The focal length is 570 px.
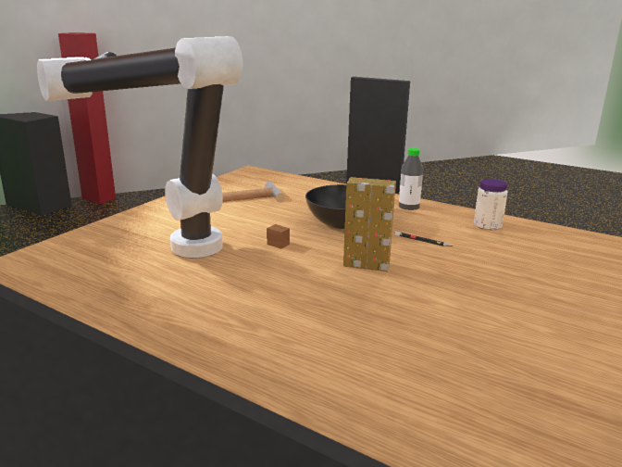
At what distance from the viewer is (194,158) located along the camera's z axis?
111.5 cm

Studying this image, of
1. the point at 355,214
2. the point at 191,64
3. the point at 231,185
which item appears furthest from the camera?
the point at 231,185

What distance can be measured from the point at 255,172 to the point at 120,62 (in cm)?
75.0

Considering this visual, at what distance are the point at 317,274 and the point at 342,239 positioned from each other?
0.633 ft

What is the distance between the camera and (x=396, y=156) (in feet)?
9.265

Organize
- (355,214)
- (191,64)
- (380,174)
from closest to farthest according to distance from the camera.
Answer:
1. (191,64)
2. (355,214)
3. (380,174)

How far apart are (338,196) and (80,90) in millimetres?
664

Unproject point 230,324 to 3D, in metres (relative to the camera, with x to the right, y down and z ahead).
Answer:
(-0.137, 0.156, 0.966)

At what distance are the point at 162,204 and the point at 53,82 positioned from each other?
443mm

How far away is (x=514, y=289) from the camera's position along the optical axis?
1107 mm

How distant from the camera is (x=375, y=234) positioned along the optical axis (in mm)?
1142

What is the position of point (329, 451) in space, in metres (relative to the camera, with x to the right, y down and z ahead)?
(0.016, 0.189, 0.494)

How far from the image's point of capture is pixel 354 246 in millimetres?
1163

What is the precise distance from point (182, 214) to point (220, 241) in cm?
11.5

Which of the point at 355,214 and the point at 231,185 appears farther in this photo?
the point at 231,185

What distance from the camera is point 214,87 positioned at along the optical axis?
102.9 cm

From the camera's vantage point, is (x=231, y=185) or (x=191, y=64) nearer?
(x=191, y=64)

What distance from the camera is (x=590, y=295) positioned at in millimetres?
1092

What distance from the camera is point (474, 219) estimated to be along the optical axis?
1406mm

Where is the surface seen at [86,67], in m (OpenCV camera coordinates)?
(-0.462, -0.342, 1.148)

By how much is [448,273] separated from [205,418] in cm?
71.6

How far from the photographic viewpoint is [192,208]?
116.9 cm
